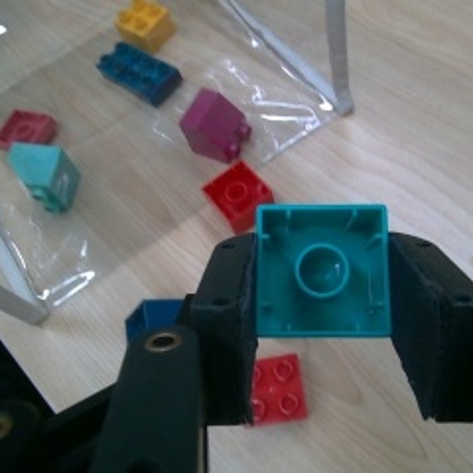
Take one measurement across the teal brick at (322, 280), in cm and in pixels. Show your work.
True size ≈ 3.2 cm
Opposite edges: (322, 205), (322, 336)
Apparent size = 336 - 205 = 131 px
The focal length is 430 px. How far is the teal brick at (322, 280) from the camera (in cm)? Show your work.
Depth = focal length × true size / apparent size = 430 × 3.2 / 131 = 10.5 cm
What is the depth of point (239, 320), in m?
0.07
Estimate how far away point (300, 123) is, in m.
0.30
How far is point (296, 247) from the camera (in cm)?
11.2
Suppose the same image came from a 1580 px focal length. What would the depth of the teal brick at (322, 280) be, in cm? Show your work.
Depth = focal length × true size / apparent size = 1580 × 3.2 / 131 = 38.6 cm
